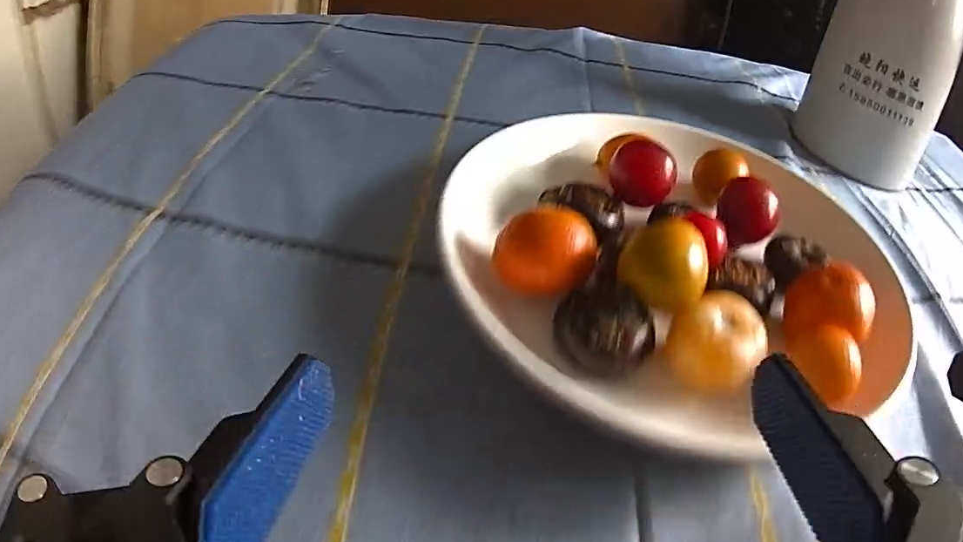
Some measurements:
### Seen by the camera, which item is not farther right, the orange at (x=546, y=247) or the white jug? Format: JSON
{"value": "the orange"}

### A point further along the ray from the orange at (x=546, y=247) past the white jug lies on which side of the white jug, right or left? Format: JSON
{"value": "right"}

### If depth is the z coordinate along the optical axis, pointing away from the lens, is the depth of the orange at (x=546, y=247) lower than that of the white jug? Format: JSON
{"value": "yes"}

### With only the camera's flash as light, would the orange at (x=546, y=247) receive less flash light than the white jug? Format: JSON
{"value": "no"}

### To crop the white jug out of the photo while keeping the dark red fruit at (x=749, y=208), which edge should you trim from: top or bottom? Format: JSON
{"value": "top"}

